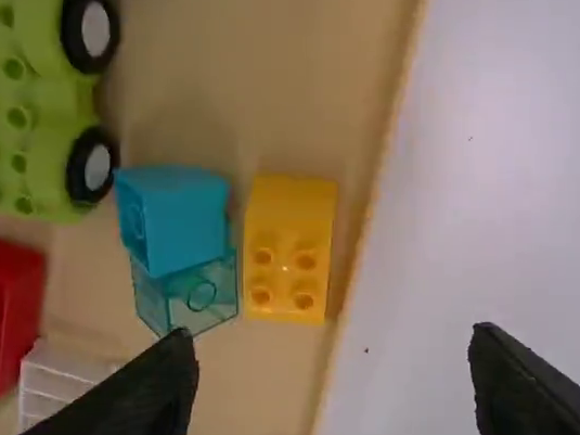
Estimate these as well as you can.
the red block near 3,310 L-R distance from jaws:
5.4 in to the left
the red block near 3,310 offset from the fingertips along pointing direction:
2.6 in
the yellow block near 291,245 fingertip range:
2.5 in
